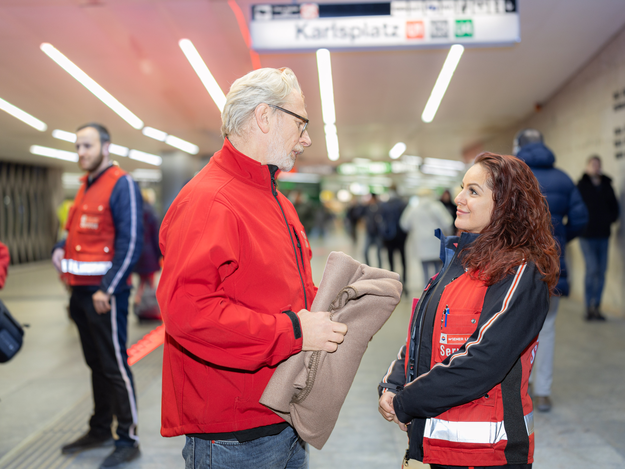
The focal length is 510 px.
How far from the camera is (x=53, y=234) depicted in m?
18.8

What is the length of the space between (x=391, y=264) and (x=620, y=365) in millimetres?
4848

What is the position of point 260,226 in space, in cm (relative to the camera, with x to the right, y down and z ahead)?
(-14, -2, 138)

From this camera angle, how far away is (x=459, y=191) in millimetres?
1841

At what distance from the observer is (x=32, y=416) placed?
3.71 metres

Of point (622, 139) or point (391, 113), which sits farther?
point (391, 113)

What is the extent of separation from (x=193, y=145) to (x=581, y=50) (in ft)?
34.4

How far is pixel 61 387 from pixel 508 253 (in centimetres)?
408

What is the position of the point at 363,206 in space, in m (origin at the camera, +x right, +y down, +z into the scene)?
(1.60, -0.88, 16.16)

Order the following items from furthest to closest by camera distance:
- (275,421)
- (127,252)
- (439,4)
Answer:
(439,4) > (127,252) > (275,421)

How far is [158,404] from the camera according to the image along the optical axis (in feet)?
12.5

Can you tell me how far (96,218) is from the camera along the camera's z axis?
2.99 meters

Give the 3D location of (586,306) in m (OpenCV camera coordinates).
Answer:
(3.43, 0.90, 6.34)

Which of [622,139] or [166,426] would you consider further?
[622,139]

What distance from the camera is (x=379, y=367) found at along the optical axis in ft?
14.9

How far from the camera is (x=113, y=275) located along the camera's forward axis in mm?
2869

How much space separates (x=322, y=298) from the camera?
1.42 m

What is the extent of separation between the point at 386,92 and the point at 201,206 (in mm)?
7922

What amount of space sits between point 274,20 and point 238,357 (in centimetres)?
411

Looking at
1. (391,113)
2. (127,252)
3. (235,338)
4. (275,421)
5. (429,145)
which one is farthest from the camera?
(429,145)

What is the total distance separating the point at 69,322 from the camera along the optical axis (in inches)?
268

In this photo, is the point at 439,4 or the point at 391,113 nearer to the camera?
the point at 439,4

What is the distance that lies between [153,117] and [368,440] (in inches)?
355
